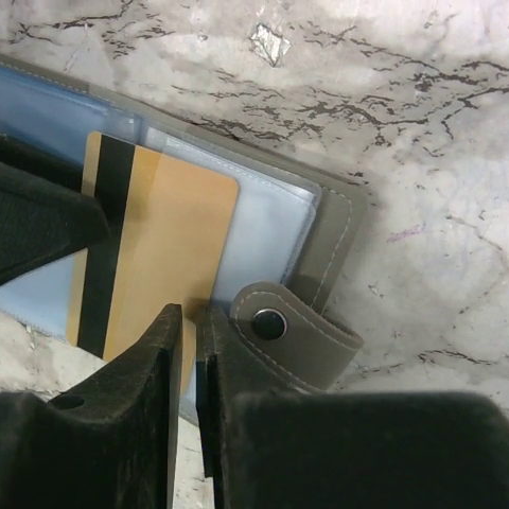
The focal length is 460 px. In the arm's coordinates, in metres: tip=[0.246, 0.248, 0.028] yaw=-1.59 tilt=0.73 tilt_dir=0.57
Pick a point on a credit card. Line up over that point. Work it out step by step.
Credit card: at (168, 233)
Where the gripper would land: (213, 297)
Gap right in the picture ≈ -0.012 m
Gap up in the picture ≈ 0.024 m
Picture right, in the arm's axes = (cos(yaw), sin(yaw)) = (cos(-1.59), sin(-1.59)) = (-0.019, -1.000)
Picture up, in the arm's axes = (-sin(yaw), cos(yaw)) = (1.000, -0.019)
Move = gap right × picture right + gap up × picture up = -0.012 × (-0.019, -1.000) + 0.024 × (1.000, -0.019) = (0.024, 0.012) m
Goal = tip + move = (0.246, 0.248) + (0.024, 0.012) = (0.270, 0.260) m
Length of the move = √(0.024² + 0.012²) = 0.027 m
Lined up to begin with (within 0.02 m)? 0.027 ≥ 0.02, so no
